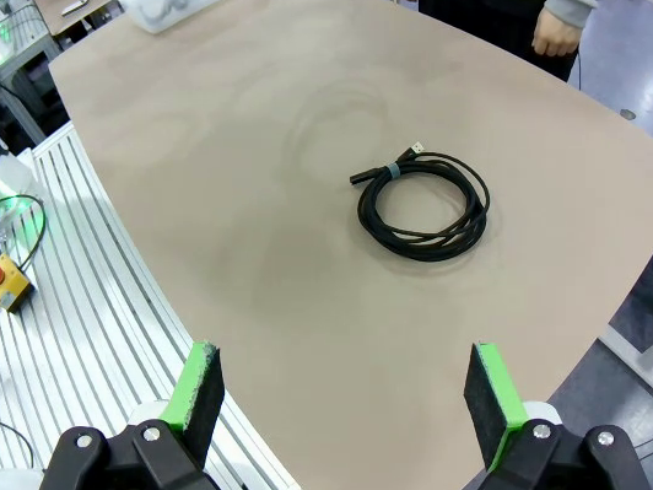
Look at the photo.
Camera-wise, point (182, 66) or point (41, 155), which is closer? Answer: Point (182, 66)
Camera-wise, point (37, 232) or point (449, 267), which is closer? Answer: Point (449, 267)
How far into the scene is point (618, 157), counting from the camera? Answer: 46.7 cm
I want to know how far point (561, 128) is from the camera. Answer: 50.5 cm
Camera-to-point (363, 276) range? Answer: 44.3 cm
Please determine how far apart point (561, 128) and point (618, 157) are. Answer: 8.4 cm
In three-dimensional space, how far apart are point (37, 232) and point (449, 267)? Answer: 80.2 cm
